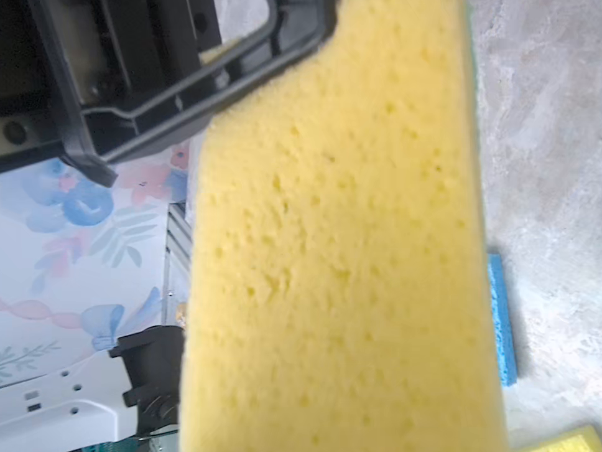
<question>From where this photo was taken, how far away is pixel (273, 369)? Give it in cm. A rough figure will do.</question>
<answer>Approximately 9 cm.</answer>
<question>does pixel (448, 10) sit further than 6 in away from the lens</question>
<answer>nope</answer>
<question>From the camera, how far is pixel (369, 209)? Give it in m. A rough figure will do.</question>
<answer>I'd say 0.08 m.</answer>
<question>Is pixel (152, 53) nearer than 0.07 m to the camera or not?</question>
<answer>nope</answer>
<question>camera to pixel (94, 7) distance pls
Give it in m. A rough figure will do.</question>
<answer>Depth: 0.12 m.</answer>
